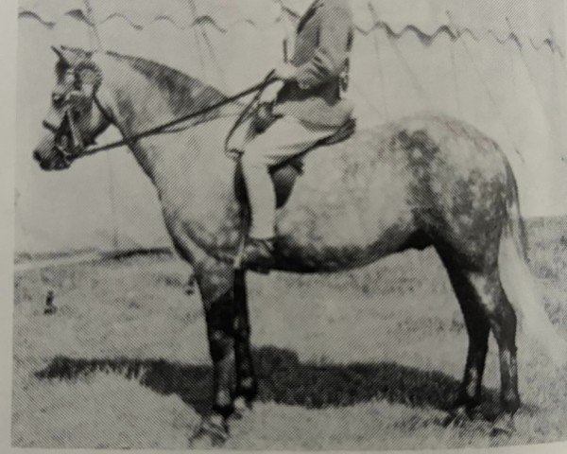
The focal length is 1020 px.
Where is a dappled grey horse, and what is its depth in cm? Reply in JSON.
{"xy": [317, 211], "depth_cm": 415.1}
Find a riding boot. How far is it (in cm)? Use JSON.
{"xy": [258, 254], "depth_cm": 415.4}
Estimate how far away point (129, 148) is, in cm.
420.2
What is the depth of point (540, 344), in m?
4.243
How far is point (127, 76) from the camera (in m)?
4.228
